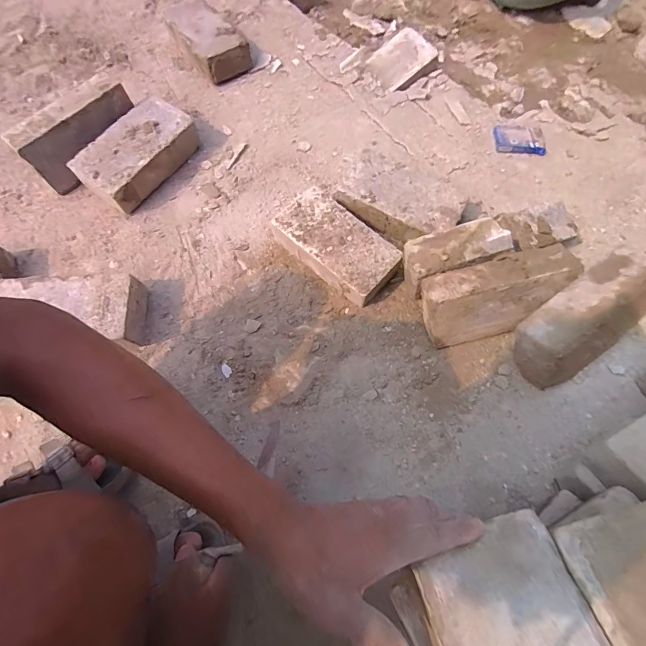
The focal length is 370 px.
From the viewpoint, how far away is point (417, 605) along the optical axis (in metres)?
0.31

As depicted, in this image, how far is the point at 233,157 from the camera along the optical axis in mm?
722

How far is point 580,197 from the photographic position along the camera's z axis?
691 millimetres

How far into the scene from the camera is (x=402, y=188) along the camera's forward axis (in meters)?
0.64

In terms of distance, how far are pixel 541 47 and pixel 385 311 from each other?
0.84 metres

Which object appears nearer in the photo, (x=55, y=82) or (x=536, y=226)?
(x=536, y=226)

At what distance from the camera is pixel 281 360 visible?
0.60 meters

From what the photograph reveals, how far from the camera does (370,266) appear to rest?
0.59 metres

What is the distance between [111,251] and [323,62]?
60.1cm

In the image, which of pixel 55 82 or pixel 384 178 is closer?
pixel 384 178

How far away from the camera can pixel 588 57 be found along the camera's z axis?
2.909 feet

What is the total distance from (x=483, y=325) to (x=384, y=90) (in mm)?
554

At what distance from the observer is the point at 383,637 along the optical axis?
0.781 ft

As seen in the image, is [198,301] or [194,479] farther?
[198,301]

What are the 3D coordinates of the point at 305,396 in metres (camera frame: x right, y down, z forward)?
(-0.027, 0.115, 0.571)

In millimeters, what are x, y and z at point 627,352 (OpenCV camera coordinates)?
(433, 42, 523)

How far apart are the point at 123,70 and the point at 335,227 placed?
641 millimetres

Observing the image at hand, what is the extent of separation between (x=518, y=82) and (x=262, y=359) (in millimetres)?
887

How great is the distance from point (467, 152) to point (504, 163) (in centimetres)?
7.3

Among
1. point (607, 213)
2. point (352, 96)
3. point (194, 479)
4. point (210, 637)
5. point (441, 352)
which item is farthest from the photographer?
point (352, 96)

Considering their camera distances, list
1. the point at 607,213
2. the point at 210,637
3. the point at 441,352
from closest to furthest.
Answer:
the point at 210,637, the point at 441,352, the point at 607,213

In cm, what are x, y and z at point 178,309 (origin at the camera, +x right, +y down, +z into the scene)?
(-24.8, -2.4, 62.9)

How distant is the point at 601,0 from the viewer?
90.8cm
